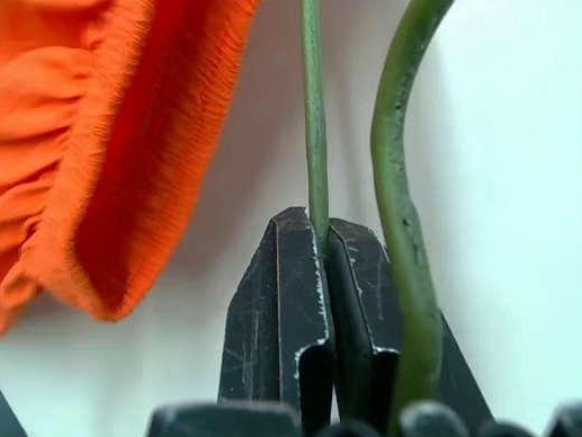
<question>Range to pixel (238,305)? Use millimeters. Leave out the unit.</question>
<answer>68</answer>
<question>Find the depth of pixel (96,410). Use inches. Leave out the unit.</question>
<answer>6.8</answer>
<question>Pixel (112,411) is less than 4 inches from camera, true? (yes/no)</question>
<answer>no</answer>
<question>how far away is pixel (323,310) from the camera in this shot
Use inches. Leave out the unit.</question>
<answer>2.4</answer>
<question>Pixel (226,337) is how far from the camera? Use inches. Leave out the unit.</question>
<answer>2.5</answer>
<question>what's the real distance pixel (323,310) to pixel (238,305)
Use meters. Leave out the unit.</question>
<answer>0.014</answer>
